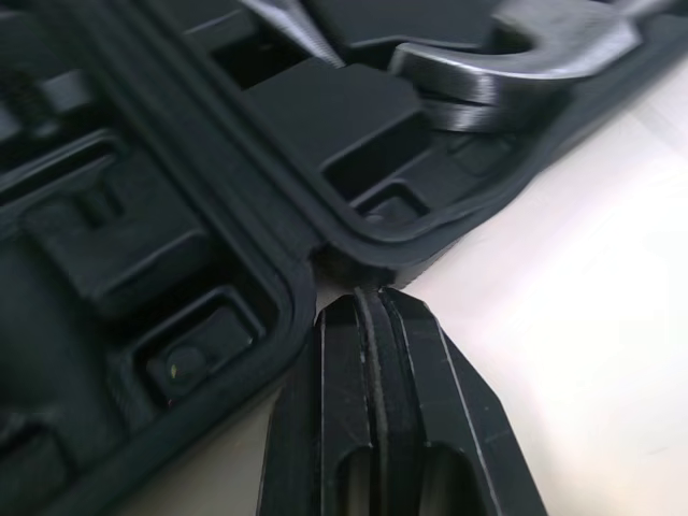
For this image, determine the depth of the black tool case located at (354, 129). 96 mm.
is pixel (285, 142) further away than 220 mm from cam
(yes/no) No.
Depth estimate for pixel (532, 370), please. 100 mm.
How far does the camera sit from the hammer located at (538, 48)? 114 mm.
Looking at this photo, what's the depth of pixel (357, 287)? 91 mm.
